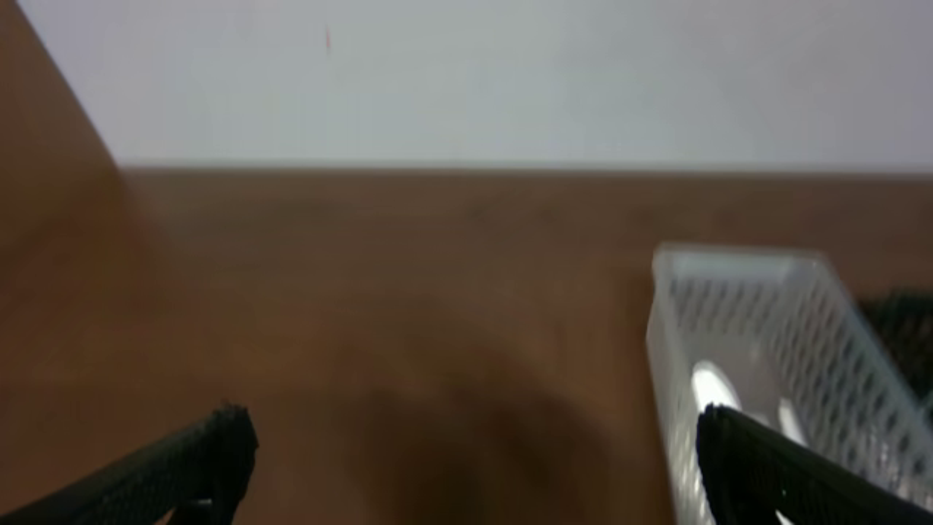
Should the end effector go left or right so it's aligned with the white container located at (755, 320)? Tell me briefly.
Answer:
Right!
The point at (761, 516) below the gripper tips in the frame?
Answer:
Yes.
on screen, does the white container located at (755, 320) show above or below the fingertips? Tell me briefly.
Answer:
In the picture, the white container located at (755, 320) is above the fingertips.
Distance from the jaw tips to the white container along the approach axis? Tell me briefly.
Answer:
Approx. 267 mm.
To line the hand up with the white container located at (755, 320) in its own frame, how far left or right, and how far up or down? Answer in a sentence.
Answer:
It's 242 mm right and 147 mm down in the gripper's frame.
